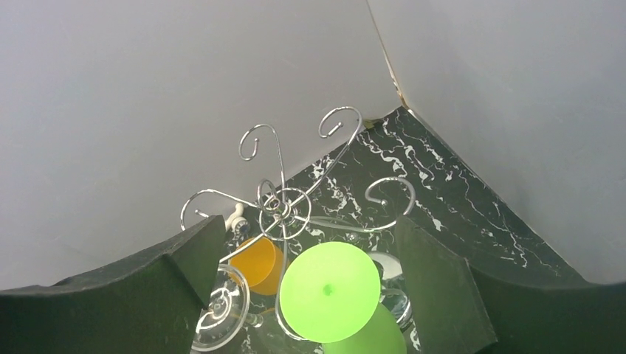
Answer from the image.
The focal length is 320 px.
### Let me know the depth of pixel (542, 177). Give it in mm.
367 millimeters.

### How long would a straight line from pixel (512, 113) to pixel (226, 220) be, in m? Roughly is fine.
0.63 meters.

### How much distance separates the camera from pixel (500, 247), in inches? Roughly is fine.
20 inches.

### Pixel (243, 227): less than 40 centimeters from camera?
No.

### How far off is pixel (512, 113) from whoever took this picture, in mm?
341 millimeters.

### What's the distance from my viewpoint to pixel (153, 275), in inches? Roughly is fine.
3 inches.

